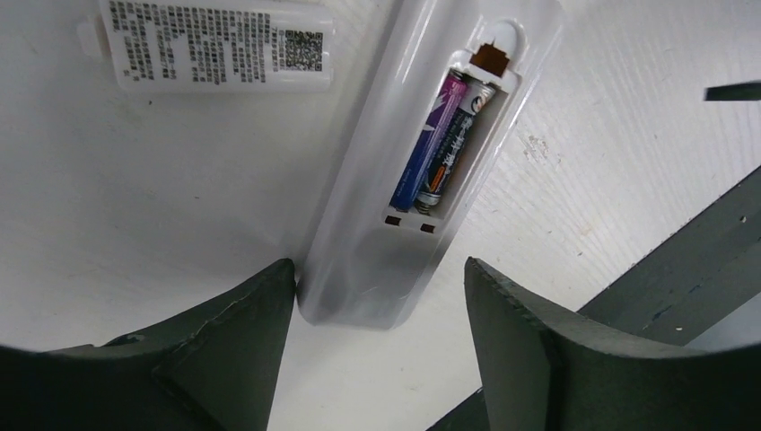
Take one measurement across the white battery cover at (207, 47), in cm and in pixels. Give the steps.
Physical size ≈ 5.7 cm
Edges: (108, 47), (332, 47)
Size in the image = 332 − 108 = 224 px
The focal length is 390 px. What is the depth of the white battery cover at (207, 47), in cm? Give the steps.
Distance from the camera = focal length × physical size ÷ size in the image = 390 × 5.7 ÷ 224 = 9.9 cm
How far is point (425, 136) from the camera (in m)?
0.116
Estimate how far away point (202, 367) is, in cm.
7.3
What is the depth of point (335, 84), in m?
0.119
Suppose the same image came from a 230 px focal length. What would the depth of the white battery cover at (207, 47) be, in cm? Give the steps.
Distance from the camera = focal length × physical size ÷ size in the image = 230 × 5.7 ÷ 224 = 5.9 cm
